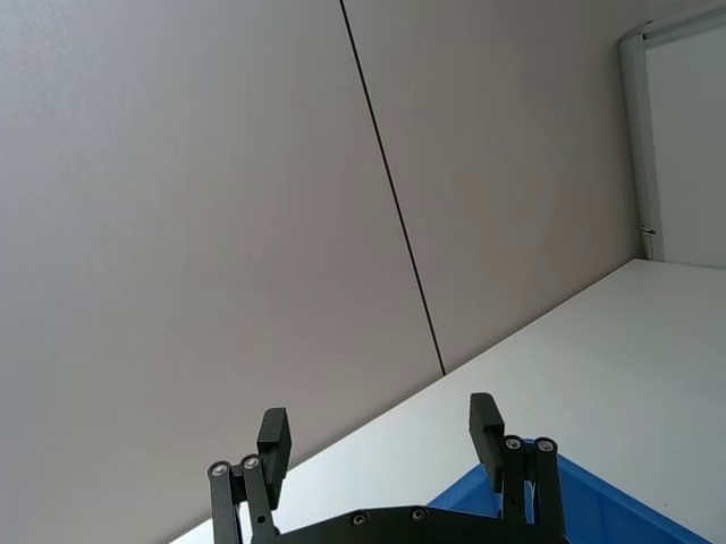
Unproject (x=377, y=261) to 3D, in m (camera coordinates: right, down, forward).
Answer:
(0.015, -0.005, 0.535)

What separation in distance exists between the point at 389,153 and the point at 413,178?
4.4 cm

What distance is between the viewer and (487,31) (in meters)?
0.556

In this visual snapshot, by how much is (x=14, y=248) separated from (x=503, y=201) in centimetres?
54.4

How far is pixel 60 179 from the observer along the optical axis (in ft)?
1.249

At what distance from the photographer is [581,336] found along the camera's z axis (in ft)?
1.914

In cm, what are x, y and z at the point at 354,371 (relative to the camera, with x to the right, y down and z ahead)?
(-1.3, 12.8, 54.2)

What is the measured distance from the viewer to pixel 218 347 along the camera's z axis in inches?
18.25

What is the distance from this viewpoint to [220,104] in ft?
1.414

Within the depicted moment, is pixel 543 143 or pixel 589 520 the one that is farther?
pixel 543 143

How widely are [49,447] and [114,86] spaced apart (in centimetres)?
33.1

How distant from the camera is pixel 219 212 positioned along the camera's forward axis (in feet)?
1.460

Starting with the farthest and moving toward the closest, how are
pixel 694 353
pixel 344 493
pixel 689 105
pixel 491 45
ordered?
pixel 689 105, pixel 491 45, pixel 694 353, pixel 344 493

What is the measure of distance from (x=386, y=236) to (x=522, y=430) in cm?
25.8

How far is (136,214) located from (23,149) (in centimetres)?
9.8

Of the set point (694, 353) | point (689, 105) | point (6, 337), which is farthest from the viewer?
point (689, 105)

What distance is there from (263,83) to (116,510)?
449 millimetres

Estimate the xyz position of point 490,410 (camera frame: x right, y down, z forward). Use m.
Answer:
(0.047, 0.054, 0.165)

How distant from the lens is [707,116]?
0.604m

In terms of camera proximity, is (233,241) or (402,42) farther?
(402,42)

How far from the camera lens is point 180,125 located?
16.45 inches

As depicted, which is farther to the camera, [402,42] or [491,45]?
[491,45]

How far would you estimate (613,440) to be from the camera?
1.352 feet
